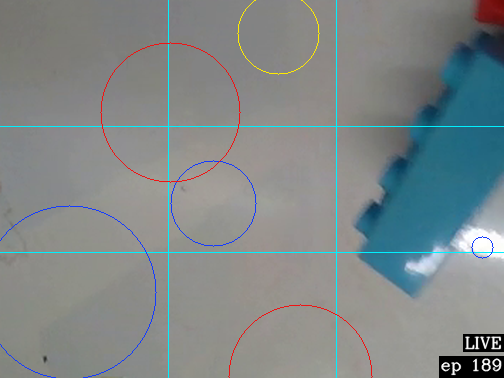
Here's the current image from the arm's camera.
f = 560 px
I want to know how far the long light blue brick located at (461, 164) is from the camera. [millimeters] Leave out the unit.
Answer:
120
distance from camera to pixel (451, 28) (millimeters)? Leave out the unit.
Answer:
139
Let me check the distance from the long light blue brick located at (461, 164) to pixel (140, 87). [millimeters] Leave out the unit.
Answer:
135
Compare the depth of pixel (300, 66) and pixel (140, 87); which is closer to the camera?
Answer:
pixel (300, 66)
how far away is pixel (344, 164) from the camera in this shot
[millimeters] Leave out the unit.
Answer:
175
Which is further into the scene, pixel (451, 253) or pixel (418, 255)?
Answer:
pixel (451, 253)
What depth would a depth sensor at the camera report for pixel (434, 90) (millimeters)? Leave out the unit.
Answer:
148
